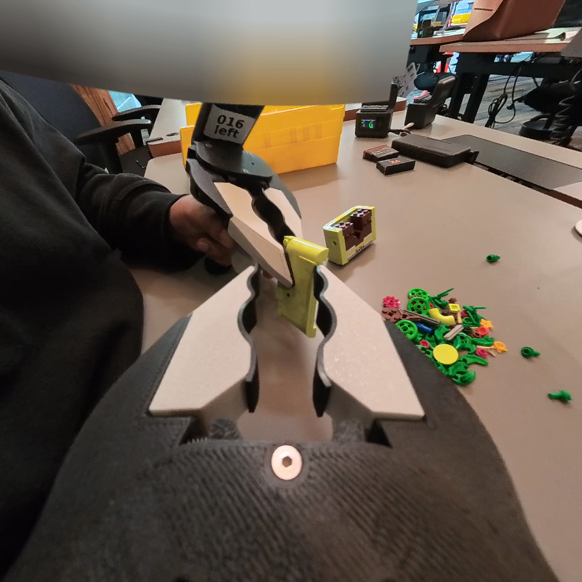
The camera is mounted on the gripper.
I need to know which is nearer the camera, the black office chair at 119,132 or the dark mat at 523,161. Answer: The dark mat
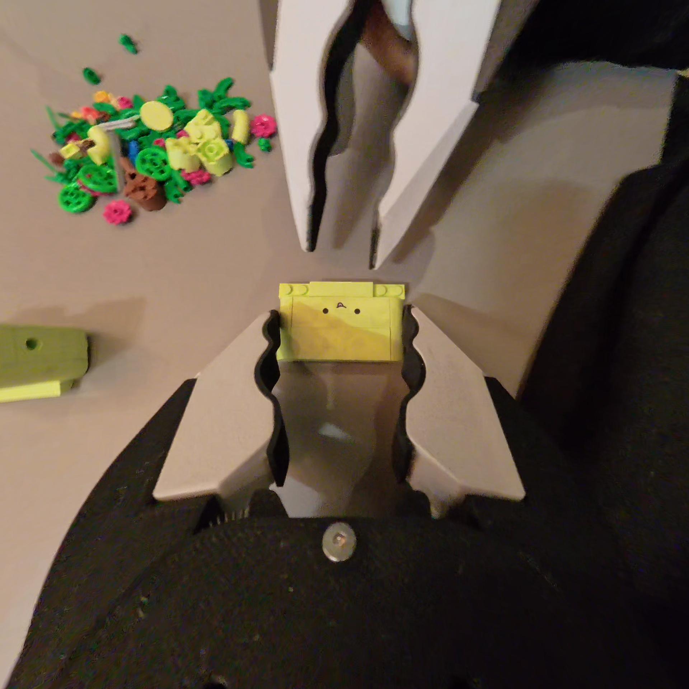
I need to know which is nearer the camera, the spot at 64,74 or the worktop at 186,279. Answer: The worktop at 186,279
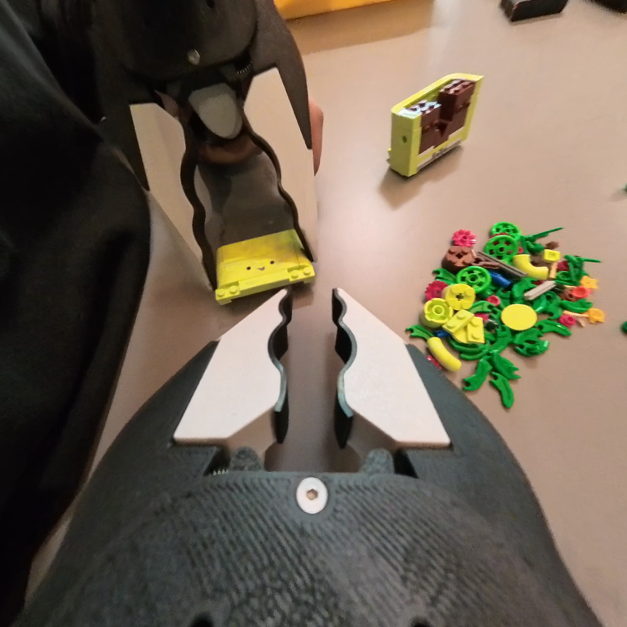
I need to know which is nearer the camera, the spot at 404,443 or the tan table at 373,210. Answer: The spot at 404,443
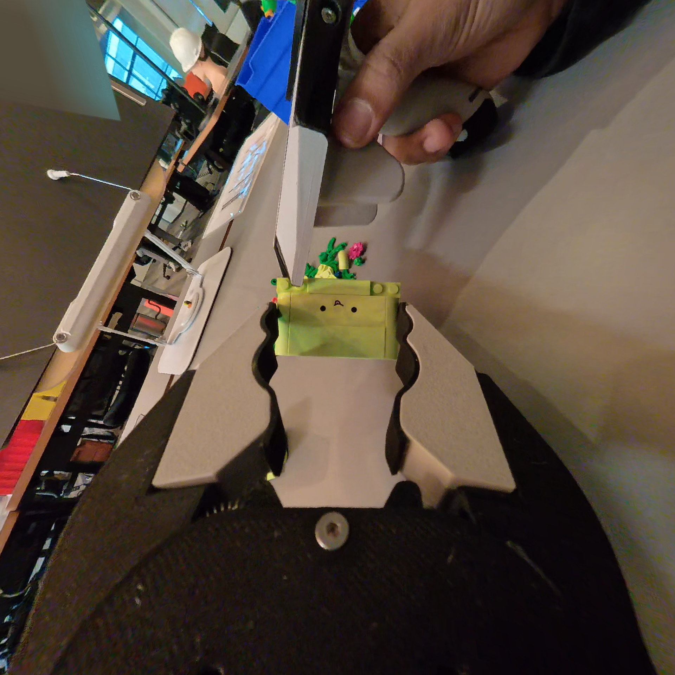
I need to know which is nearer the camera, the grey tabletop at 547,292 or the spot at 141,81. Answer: The grey tabletop at 547,292
